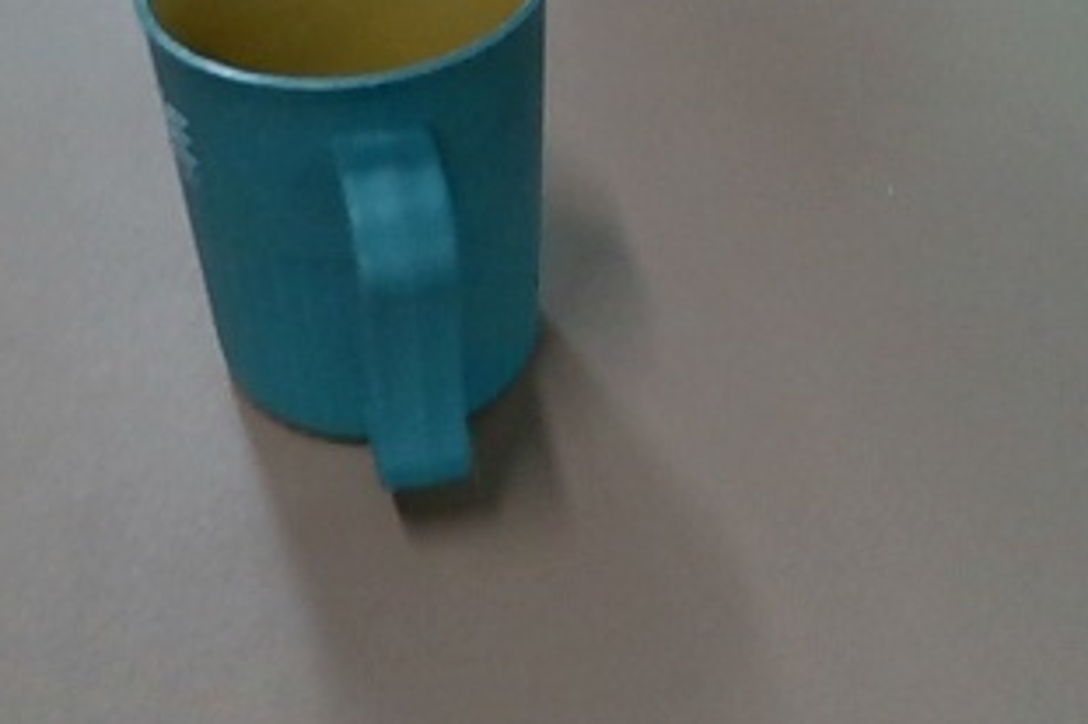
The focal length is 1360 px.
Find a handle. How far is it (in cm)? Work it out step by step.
Location: (390, 166)
Edges: (362, 314), (459, 302)
Span in the image = √((459 - 362)² + (314 - 302)²) = 98 px
True span ≈ 1.7 cm
Distance from the camera = focal length × true span / span in the image = 1360 × 1.7 / 98 = 23.6 cm
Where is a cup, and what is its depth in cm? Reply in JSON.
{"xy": [341, 33], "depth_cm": 31.0}
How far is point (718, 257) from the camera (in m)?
0.339
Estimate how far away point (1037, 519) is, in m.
0.272
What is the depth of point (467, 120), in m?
0.248
